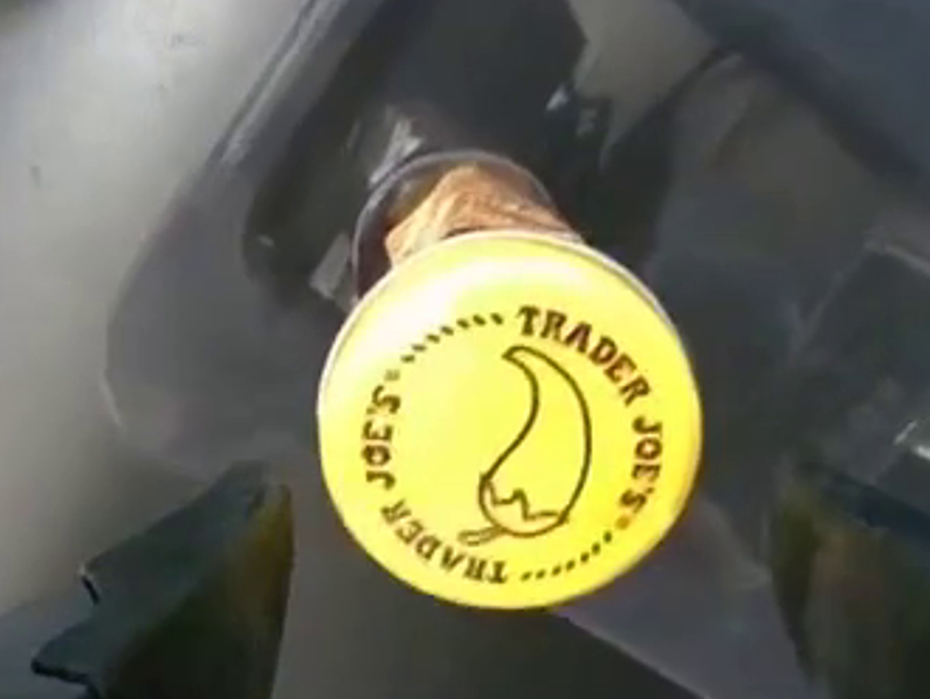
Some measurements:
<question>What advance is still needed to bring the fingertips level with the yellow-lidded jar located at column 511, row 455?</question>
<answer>Still 0.006 m.</answer>
